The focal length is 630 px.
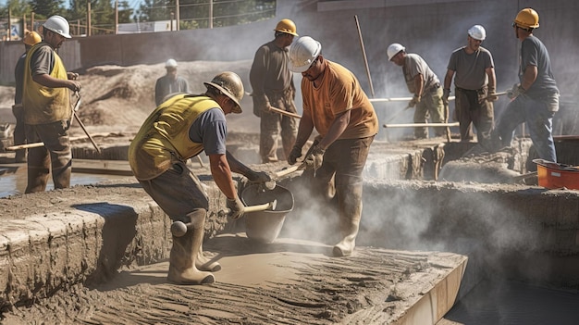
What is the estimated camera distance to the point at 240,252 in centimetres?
525

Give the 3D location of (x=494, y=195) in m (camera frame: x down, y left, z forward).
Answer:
(0.29, -1.76, 5.44)

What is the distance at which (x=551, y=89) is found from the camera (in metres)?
6.93

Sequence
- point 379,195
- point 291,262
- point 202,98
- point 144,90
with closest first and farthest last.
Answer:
point 202,98 → point 291,262 → point 379,195 → point 144,90

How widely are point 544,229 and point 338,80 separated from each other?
2.17 metres

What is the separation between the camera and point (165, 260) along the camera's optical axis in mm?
4906

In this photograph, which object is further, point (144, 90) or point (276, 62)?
point (144, 90)

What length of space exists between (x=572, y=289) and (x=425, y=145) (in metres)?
3.99

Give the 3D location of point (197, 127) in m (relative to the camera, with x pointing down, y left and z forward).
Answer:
(-0.22, 0.58, 4.02)

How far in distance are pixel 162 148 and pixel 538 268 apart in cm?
333

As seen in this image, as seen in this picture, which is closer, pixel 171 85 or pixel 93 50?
pixel 171 85

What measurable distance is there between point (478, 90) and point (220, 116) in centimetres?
564

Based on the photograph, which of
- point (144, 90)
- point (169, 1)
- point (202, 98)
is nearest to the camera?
point (202, 98)

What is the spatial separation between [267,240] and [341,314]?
1.75m

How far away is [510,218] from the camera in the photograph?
17.7 ft

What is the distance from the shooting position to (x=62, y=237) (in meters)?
3.89

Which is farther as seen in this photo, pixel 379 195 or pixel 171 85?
pixel 171 85

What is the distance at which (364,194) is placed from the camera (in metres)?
6.00

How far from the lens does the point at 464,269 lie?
16.3 feet

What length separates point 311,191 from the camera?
5.96 meters

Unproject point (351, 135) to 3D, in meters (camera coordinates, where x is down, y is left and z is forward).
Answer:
(-0.22, -0.50, 5.16)

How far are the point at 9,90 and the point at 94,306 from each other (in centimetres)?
2418

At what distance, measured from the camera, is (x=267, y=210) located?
5180mm
